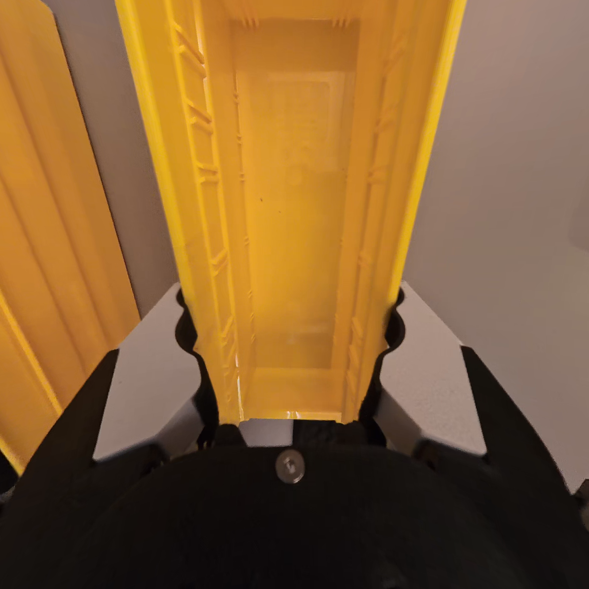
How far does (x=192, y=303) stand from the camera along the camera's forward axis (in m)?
0.111

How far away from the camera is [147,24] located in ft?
0.253

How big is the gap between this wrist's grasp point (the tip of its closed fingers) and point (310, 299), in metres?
0.063

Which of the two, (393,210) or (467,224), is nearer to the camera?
(393,210)

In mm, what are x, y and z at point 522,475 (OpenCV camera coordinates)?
(48, 38, 52)

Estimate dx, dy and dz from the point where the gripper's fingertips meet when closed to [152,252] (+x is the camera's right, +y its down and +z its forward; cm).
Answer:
(-11.9, -2.2, 5.7)

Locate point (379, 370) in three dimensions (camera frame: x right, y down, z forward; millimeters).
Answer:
(26, 23, 75)

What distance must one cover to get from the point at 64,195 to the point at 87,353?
0.102m

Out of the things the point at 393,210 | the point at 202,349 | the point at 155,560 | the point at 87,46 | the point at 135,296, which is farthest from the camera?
the point at 135,296

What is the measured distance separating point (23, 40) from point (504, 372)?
43.6 cm

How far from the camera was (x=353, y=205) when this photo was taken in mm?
156

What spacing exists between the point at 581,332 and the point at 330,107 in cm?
30.4

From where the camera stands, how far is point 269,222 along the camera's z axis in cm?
18.6

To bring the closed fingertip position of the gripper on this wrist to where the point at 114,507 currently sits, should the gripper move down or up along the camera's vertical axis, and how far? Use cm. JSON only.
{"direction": "down", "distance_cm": 5.2}

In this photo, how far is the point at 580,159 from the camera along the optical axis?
17.6cm

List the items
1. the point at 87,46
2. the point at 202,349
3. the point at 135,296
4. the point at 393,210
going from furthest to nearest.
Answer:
the point at 135,296, the point at 87,46, the point at 202,349, the point at 393,210

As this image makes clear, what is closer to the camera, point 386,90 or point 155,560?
point 155,560

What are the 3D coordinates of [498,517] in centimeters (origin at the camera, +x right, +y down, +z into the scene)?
(3.8, 4.2, 4.7)

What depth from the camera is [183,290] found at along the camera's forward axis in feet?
0.356

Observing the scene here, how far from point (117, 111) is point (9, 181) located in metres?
0.088

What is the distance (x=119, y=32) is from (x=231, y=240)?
0.480ft

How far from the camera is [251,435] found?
0.989 ft

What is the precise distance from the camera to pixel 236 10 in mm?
132

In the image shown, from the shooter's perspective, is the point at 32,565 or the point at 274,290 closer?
the point at 32,565

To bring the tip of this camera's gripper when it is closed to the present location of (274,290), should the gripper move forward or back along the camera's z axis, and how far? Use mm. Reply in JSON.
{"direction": "forward", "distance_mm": 56}

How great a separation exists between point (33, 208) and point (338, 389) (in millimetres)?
227

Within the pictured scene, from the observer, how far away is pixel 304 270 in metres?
0.202
